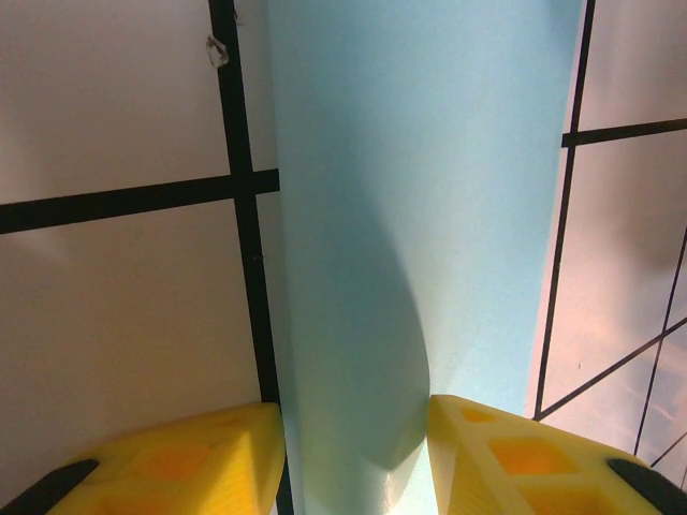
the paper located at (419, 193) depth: 9 cm.
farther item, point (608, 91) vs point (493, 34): Point (608, 91).
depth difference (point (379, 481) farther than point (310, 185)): 3 cm.
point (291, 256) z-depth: 8 cm.
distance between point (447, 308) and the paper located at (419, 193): 3 cm.
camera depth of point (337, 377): 9 cm.
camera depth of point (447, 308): 11 cm.
